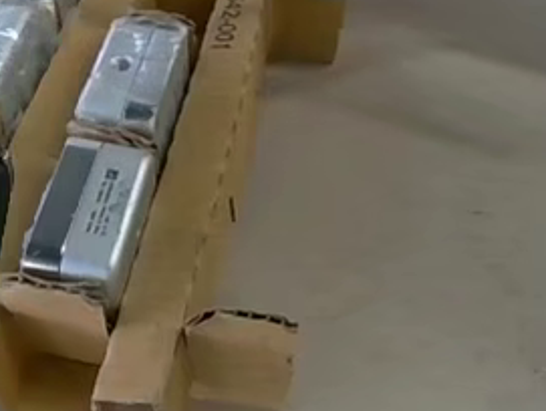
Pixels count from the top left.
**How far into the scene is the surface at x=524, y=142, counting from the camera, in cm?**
26.7 cm

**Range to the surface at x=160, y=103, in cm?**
21.2 cm

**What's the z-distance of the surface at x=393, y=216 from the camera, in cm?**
24.5 cm

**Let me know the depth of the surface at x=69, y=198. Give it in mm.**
192 mm

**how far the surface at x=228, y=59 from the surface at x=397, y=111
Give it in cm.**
6.7 cm

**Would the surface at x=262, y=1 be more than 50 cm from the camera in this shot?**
No

